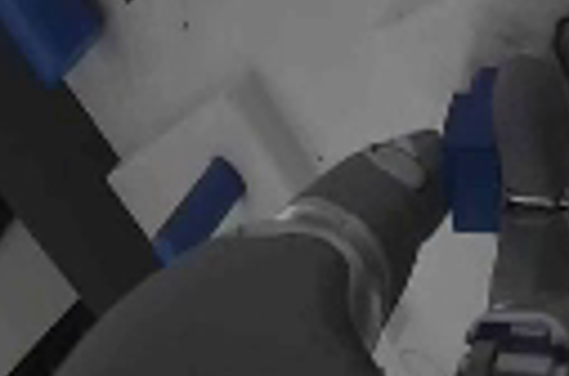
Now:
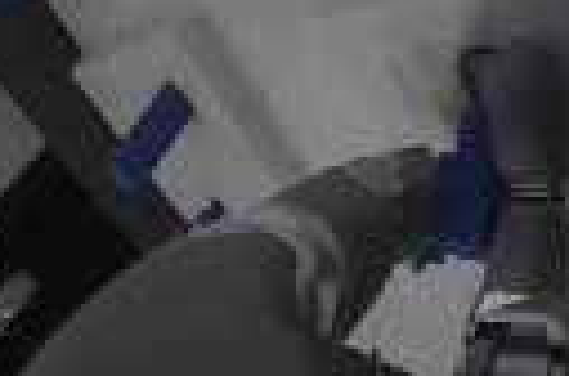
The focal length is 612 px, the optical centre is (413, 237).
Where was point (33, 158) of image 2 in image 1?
[58, 318]
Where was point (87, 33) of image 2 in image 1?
[125, 136]
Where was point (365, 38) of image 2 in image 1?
[448, 38]
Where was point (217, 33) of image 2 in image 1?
[273, 96]
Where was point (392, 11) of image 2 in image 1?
out of view
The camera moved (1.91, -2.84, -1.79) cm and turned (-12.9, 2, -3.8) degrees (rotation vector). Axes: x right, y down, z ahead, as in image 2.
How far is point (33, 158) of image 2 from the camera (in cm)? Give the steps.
Match in image 1: (58, 318)
Lens distortion: too large to triangulate
Depth by eye: about 115.9 cm
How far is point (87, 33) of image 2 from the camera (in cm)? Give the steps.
Match in image 1: (125, 136)
Lens distortion: too large to triangulate
Depth by eye: about 28.0 cm
